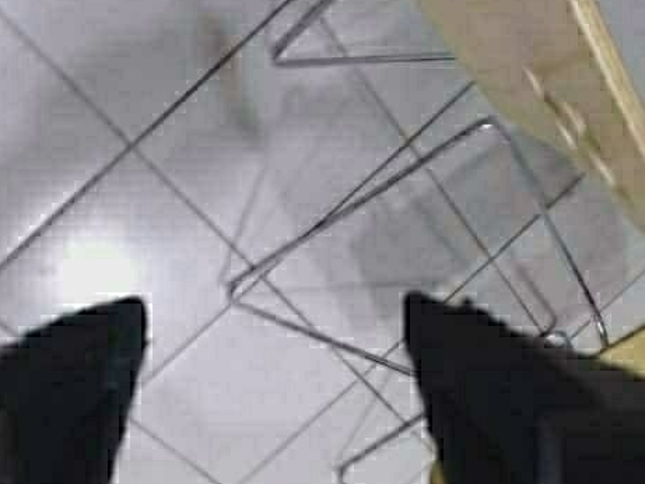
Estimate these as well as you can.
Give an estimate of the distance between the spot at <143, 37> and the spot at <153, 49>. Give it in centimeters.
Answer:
1.8
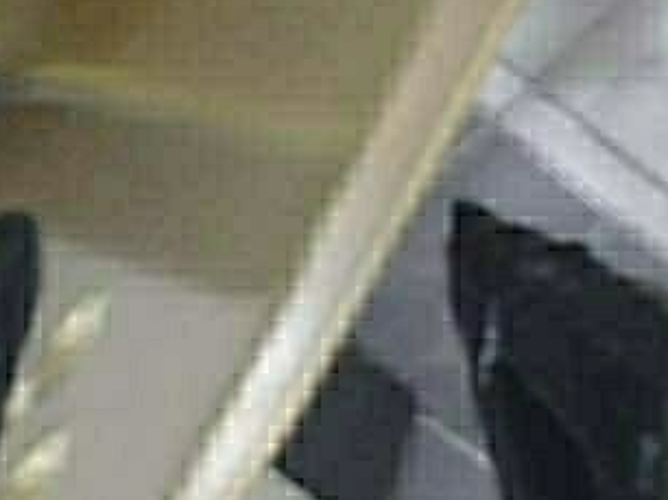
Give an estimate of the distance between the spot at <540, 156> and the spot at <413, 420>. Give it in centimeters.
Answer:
29.9
